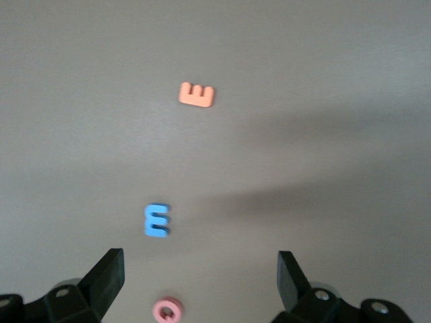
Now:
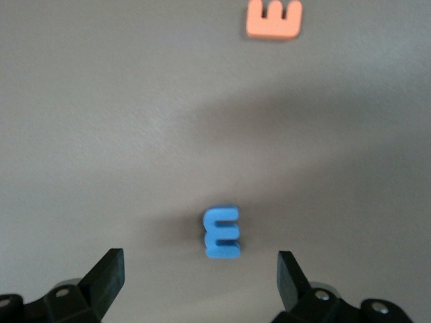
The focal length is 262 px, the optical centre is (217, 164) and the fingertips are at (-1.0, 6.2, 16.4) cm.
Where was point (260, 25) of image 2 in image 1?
[188, 97]
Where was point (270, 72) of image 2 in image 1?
[193, 124]
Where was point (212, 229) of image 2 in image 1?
[150, 217]
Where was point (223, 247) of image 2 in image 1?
[156, 230]
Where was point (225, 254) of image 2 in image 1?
[157, 234]
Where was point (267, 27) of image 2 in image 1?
[191, 99]
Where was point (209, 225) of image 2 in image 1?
[148, 214]
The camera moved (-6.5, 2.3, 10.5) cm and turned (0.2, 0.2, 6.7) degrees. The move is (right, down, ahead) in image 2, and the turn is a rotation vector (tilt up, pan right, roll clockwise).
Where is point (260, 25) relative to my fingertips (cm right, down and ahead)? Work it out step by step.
Same point in image 1: (188, 97)
Lens distortion: small
Without the rotation = (188, 97) rotated by (-0.2, -0.2, -6.7) degrees = (180, 102)
Disparity in x = 180 - 260 = -80 px
Pixels from centre = 180 - 217 = -37 px
Depth = (focal length · move right - pixels from centre · move ahead) / disparity = (262 · (-6.5) - (-37) · 10.5) / (-80) = (-1703 - (-388.5)) / (-80) = -1314.5 / (-80) = 16.4 cm
Right of the camera = (x - centre x) · depth / focal length = (260 - 217) · 16.4 / 262 = 2.7 cm
Down from the camera = (y - centre y) · depth / focal length = (25 - 164) · 16.4 / 262 = -8.7 cm
Offset = (right, down, depth) - fingertips = (2.7, -8.7, 16.4) - (-1.0, 6.2, 16.4) = (3.7, -14.9, 0.0) cm
Would the fingertips close on that exact spot? no
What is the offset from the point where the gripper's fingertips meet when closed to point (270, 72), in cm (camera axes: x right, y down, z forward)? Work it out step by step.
Same point in image 1: (193, 124)
Lens distortion: small
Without the rotation = (193, 124) rotated by (-0.2, -0.2, -6.7) degrees = (188, 128)
Disparity in x = 188 - 270 = -82 px
Pixels from centre = 188 - 217 = -29 px
Depth = (focal length · move right - pixels from centre · move ahead) / disparity = (262 · (-6.5) - (-29) · 10.5) / (-82) = (-1703 - (-304.5)) / (-82) = -1398.5 / (-82) = 17.1 cm
Right of the camera = (x - centre x) · depth / focal length = (270 - 217) · 17.1 / 262 = 3.5 cm
Down from the camera = (y - centre y) · depth / focal length = (72 - 164) · 17.1 / 262 = -6.0 cm
Offset = (right, down, depth) - fingertips = (3.5, -6.0, 17.1) - (-1.0, 6.2, 16.4) = (4.5, -12.2, 0.7) cm
Would the fingertips close on that exact spot? no
